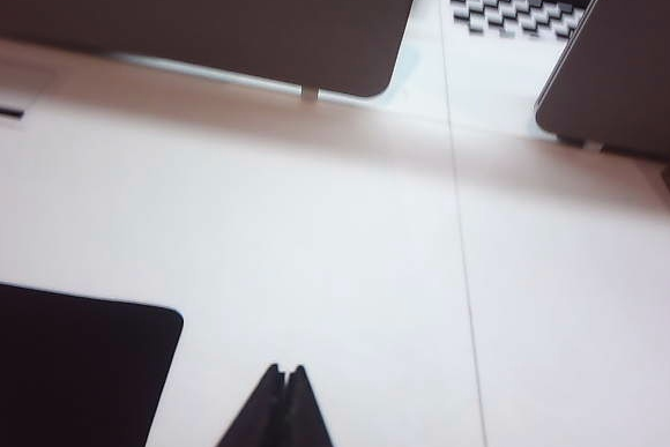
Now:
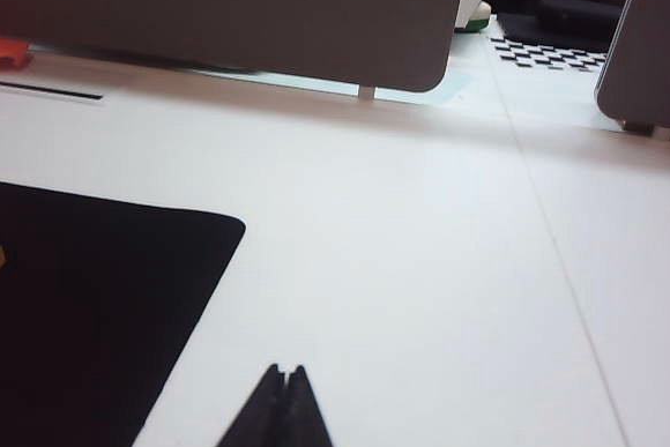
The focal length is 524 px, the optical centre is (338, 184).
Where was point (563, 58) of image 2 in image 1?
[517, 16]
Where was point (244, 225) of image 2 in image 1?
[182, 319]
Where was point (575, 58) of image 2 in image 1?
[530, 15]
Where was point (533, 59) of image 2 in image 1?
[486, 19]
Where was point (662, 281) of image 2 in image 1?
[553, 355]
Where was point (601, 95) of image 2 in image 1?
[540, 112]
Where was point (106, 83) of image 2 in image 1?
[29, 87]
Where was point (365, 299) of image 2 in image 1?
hidden
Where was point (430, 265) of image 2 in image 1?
[355, 352]
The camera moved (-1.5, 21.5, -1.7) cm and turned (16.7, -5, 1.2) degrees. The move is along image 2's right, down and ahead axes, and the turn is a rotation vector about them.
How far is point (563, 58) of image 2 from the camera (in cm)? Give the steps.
Same point in image 1: (517, 16)
Lens distortion: small
With the camera's turn undone = (517, 16) rotated by (-16.7, 5, -1.2) degrees = (558, 167)
Shift in y = 167 − 58 = 109 px
Pixels from centre = 167 − 184 = -17 px
Depth = (focal length × move down − pixels from centre × move ahead) ÷ shift = (524 × 21.5 − (-17) × (-1.7)) ÷ 109 = (11266 − 28.9) ÷ 109 = 11237.1 ÷ 109 = 103.1 cm
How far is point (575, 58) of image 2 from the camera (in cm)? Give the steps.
Same point in image 1: (530, 15)
Lens distortion: small
With the camera's turn undone = (530, 15) rotated by (-16.7, 5, -1.2) degrees = (571, 166)
Shift in y = 166 − 58 = 108 px
Pixels from centre = 166 − 184 = -18 px
Depth = (focal length × move down − pixels from centre × move ahead) ÷ shift = (524 × 21.5 − (-18) × (-1.7)) ÷ 108 = (11266 − 30.6) ÷ 108 = 11235.4 ÷ 108 = 104.0 cm
